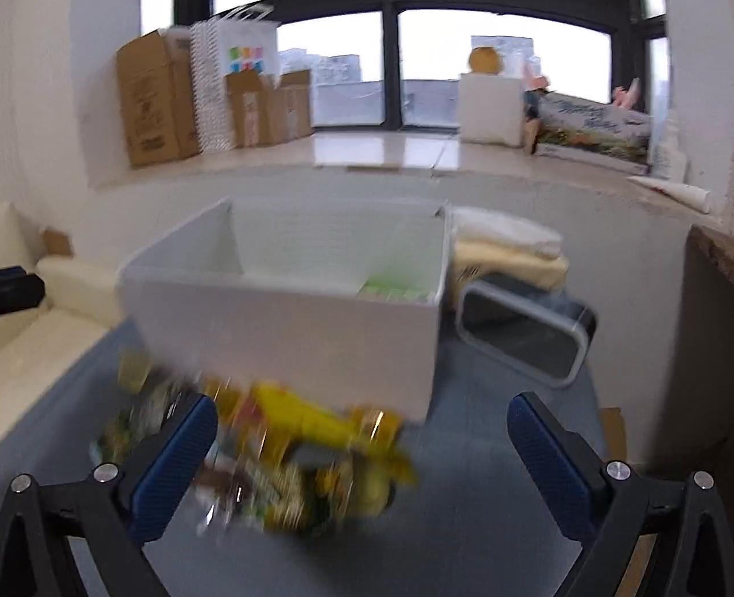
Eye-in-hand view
> closer one? the white box at (296, 329) / point (278, 79)
the white box at (296, 329)
> Compute the norm of the vector from point (318, 550) to the black container at (526, 335). [centimetres]
24.8 cm
> Need to know if point (355, 196) is further from the camera than the black container at (526, 335). (Y/N)
Y
